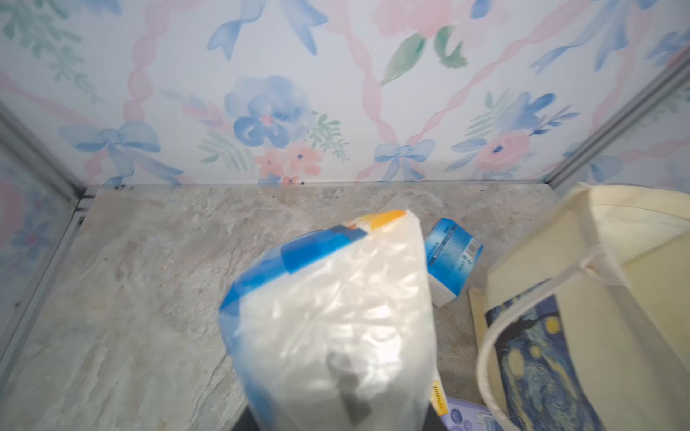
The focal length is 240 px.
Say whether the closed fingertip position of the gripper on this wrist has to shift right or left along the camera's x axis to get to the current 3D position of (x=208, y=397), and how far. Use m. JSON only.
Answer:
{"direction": "left", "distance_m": 0.179}

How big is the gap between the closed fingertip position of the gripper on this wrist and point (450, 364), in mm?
389

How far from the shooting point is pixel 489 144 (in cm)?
58.4

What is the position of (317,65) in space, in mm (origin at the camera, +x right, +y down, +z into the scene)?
(-37, -234, 392)

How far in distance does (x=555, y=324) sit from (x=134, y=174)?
2.361ft

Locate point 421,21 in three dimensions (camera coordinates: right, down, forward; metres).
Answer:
(0.124, -0.283, 0.368)

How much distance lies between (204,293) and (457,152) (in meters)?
0.606

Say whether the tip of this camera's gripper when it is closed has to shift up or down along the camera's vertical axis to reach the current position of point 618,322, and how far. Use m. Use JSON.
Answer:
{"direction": "down", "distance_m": 0.032}

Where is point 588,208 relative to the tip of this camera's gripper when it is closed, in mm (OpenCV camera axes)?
(257, -61, 154)

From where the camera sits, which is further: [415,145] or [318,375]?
[415,145]

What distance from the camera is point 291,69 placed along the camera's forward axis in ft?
1.282

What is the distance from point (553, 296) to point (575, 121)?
0.528 meters

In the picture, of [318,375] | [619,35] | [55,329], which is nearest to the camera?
[318,375]

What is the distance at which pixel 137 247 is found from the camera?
1.387 ft

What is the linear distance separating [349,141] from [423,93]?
0.535 ft

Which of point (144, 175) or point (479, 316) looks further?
point (144, 175)

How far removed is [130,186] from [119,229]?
0.348ft

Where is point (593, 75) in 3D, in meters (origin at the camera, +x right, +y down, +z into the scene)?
(0.506, -0.269, 0.481)

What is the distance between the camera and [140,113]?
0.409 m

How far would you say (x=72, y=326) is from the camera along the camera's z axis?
34.9 cm

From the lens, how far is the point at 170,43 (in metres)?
0.343

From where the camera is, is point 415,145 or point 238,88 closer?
point 238,88

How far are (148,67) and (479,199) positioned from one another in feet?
2.298

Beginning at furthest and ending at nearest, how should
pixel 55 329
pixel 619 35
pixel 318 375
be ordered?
pixel 619 35 → pixel 55 329 → pixel 318 375

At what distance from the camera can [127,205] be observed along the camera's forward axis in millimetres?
462

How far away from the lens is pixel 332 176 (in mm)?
580

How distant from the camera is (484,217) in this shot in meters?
0.573
